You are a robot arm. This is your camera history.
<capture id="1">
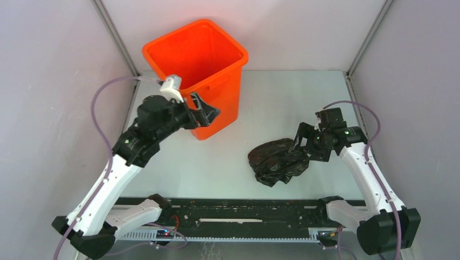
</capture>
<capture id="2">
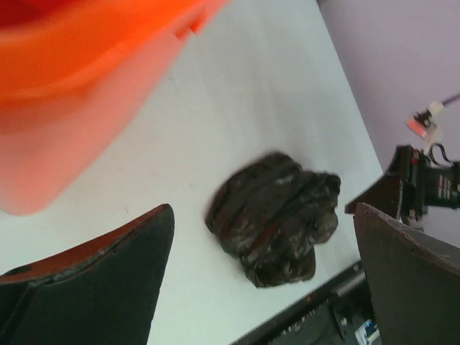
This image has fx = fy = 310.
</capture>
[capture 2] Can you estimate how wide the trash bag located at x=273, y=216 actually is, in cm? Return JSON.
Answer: {"result_cm": 20.2}
